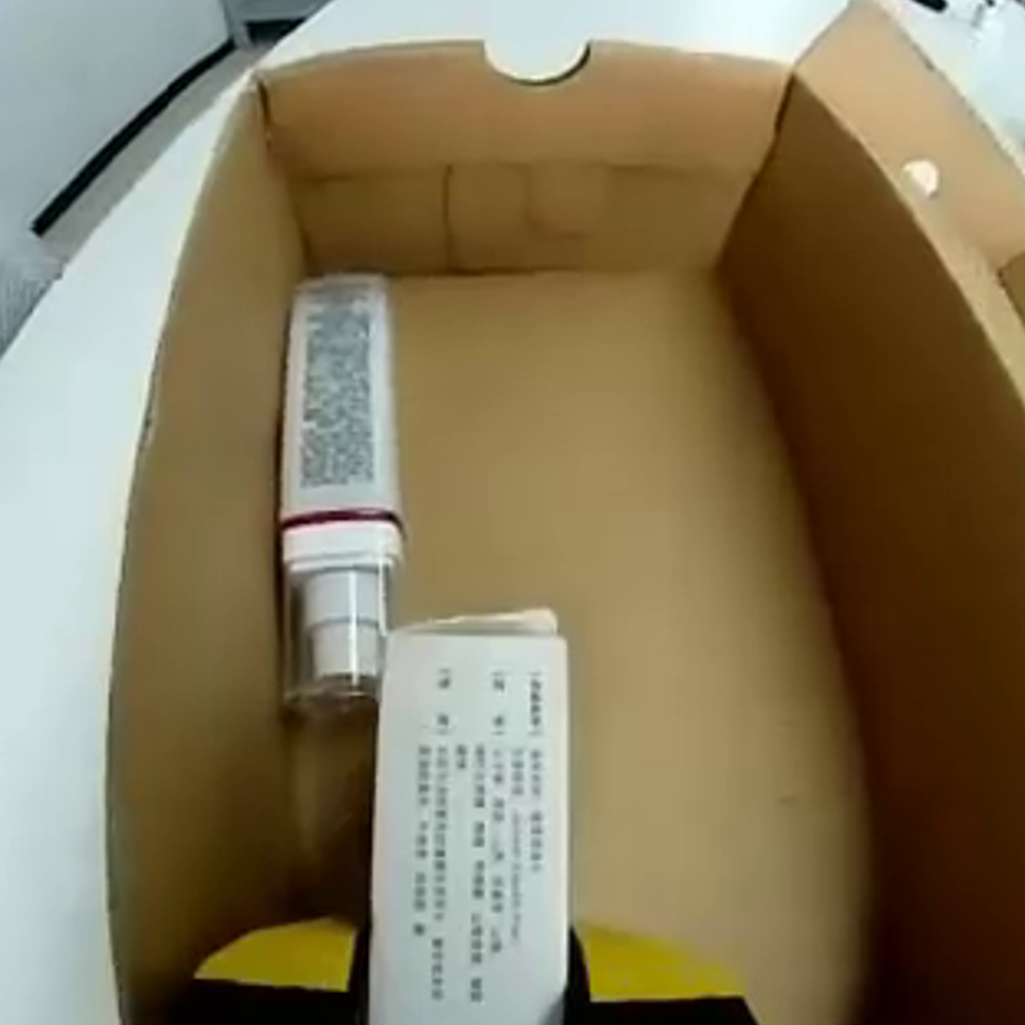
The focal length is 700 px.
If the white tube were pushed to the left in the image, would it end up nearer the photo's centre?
no
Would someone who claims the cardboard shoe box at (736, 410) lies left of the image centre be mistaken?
yes
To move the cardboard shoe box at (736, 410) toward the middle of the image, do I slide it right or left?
left
